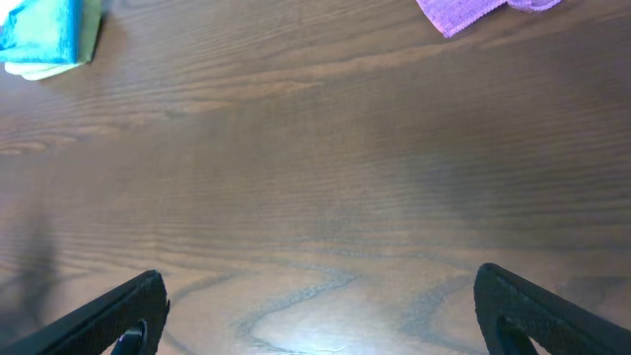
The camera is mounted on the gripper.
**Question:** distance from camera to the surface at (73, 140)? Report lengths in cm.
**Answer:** Estimated at 45.2 cm.

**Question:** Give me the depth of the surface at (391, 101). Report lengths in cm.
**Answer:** The camera is 27.9 cm from the surface at (391, 101).

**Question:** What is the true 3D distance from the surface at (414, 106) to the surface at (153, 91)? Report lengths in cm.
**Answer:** I'd say 33.0 cm.

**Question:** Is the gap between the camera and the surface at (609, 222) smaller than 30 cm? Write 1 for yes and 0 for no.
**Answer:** 1

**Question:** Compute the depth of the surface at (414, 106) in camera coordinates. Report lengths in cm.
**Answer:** 26.9 cm, roughly.

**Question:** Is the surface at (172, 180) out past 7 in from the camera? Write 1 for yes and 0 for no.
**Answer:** 1

